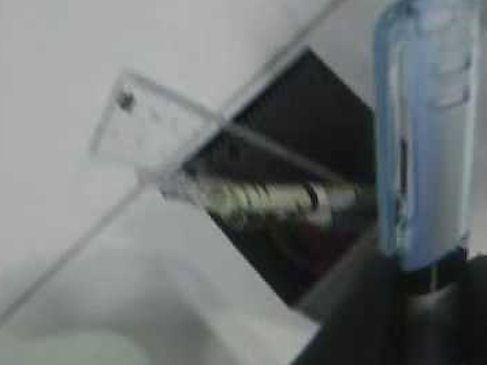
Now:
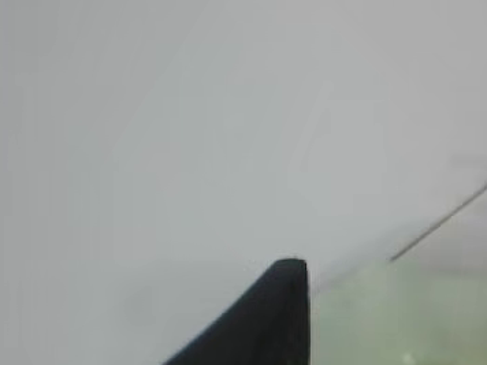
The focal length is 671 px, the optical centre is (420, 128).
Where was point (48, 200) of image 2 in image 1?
out of view
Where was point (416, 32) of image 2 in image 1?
[38, 10]
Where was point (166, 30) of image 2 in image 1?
out of view
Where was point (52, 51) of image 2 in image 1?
out of view
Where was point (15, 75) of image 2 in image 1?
out of view
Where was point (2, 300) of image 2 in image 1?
out of view
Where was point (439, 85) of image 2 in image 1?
[68, 74]
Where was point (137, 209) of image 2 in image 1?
out of view
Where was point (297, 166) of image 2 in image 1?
out of view
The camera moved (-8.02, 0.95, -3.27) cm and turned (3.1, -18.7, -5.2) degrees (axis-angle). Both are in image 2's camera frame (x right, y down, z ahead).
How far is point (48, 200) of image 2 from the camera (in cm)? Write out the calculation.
In image 1: out of view, so can't triangulate
Depth by eye ≈ 56.0 cm
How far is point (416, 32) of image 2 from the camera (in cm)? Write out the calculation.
In image 1: (38, 10)
Lens distortion: too large to triangulate
Depth by eye ≈ 51.4 cm
